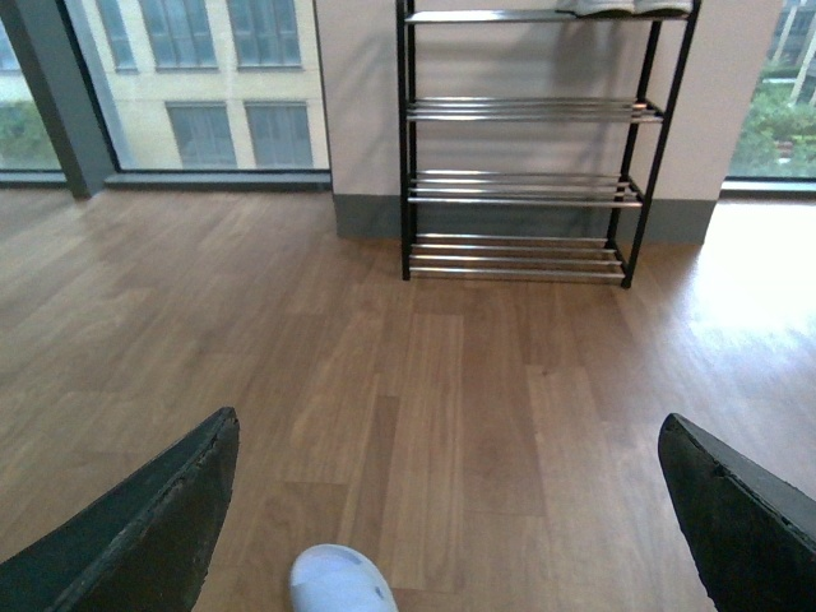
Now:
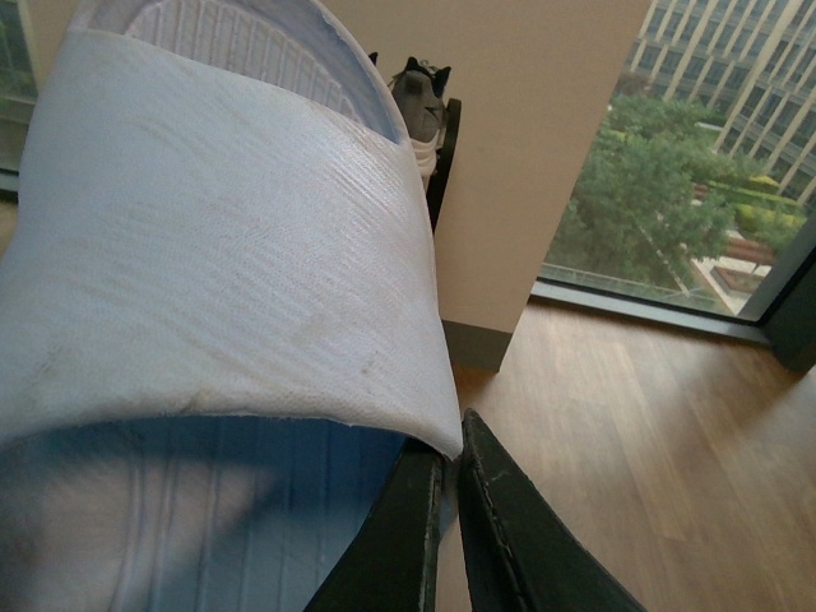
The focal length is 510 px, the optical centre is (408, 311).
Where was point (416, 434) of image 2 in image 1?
moved
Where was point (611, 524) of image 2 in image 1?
hidden
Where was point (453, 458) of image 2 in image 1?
on the gripper
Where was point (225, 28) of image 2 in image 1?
out of view
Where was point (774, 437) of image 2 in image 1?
out of view
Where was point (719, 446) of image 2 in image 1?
out of view
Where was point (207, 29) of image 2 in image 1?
out of view
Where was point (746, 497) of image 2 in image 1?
out of view
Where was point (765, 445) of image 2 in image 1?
out of view
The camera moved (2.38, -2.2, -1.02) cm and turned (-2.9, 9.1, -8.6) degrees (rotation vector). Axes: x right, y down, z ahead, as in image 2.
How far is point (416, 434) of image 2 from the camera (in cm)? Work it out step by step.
Same point in image 1: it moved, so can't triangulate
Depth by eye ≈ 8.3 cm
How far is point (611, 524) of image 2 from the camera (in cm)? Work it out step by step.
Same point in image 1: hidden, so can't triangulate
Depth by eye ≈ 81.6 cm
